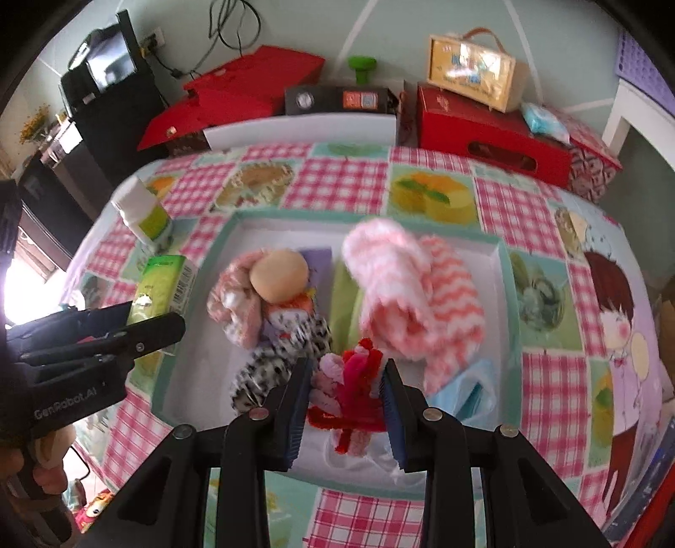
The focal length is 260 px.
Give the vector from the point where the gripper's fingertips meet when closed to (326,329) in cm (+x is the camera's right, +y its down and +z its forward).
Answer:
(-1.2, -1.4, 4.4)

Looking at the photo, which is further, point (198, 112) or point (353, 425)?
point (198, 112)

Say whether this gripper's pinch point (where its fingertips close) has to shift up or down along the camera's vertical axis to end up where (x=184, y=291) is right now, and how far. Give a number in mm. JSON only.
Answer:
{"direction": "up", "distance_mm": 40}

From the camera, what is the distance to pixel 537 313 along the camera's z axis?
0.208 m

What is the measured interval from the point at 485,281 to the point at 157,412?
33.0cm

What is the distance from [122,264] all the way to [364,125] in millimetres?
459

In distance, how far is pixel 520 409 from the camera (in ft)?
0.464

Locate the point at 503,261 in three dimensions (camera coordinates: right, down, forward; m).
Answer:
(0.154, -0.034, 0.212)

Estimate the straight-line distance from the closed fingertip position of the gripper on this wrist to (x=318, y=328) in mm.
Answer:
45

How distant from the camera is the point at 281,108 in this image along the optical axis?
385 millimetres

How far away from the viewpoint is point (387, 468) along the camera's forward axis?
0.158 m

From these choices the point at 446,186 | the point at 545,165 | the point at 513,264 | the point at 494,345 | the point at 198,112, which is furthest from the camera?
the point at 198,112

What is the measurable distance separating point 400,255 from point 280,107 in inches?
16.74

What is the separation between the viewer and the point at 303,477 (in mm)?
150

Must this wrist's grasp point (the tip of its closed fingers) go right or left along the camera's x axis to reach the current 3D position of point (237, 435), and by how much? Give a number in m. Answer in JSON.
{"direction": "left", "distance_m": 0.031}

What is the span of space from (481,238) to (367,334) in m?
0.161

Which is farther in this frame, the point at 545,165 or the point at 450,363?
the point at 545,165

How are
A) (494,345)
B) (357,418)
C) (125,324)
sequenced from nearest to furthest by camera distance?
(357,418) → (125,324) → (494,345)

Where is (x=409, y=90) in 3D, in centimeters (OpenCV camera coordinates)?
(17.5, -54.3, 50.4)

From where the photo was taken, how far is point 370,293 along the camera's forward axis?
0.146 m

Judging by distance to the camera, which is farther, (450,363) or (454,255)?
(454,255)

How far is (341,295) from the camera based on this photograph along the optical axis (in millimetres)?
217

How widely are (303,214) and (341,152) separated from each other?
0.544 feet

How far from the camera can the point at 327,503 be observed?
150 mm

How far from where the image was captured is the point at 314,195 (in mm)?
307

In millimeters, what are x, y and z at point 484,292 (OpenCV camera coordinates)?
(136, -4, 222)

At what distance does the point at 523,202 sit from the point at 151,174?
27.87 inches
